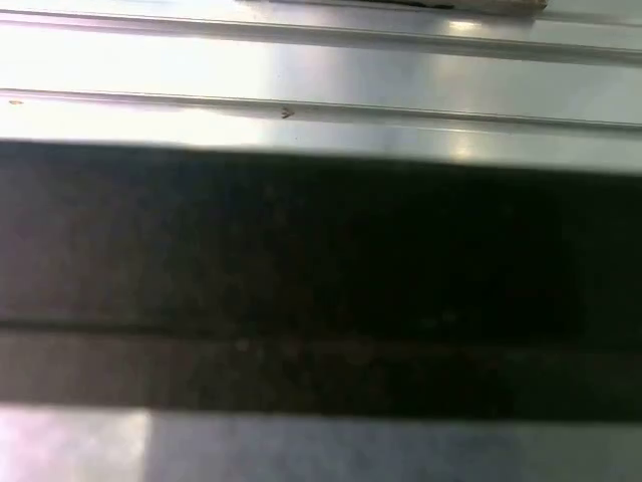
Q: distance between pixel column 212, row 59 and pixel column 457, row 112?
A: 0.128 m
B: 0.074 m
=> A: 0.128 m
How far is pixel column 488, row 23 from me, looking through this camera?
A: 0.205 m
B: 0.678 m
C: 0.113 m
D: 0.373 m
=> A: 0.205 m
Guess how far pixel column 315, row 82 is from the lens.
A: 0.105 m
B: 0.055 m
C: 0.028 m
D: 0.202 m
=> D: 0.202 m
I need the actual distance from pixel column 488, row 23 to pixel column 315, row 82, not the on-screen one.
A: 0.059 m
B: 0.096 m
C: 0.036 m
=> B: 0.096 m
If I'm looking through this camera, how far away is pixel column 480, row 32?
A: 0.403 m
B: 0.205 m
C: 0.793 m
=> B: 0.205 m
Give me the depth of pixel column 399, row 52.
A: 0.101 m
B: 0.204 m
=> B: 0.204 m
